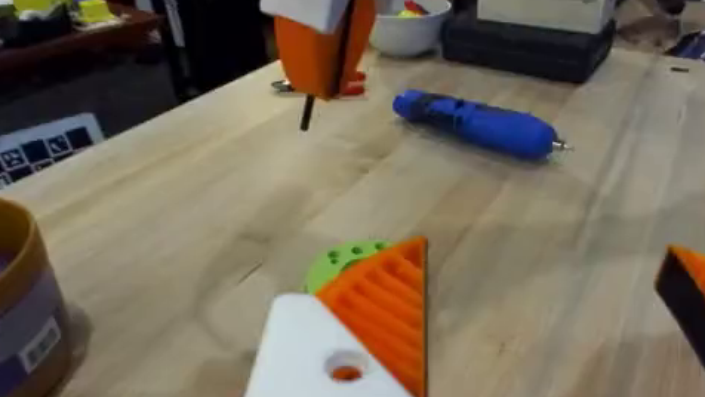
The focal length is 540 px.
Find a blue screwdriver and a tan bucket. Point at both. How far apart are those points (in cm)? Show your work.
Blue screwdriver: at (477, 120), depth ≈ 59.9 cm
Tan bucket: at (9, 350), depth ≈ 30.4 cm
Difference across the image ≈ 35.6 cm
Depth difference = 59.9 - 30.4 = 29.5 cm
Total distance = √(difference across the image² + depth difference²) = √(35.6² + 29.5²) = 46.2 cm
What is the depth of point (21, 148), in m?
1.37
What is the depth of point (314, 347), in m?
0.14
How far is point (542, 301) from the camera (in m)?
0.41
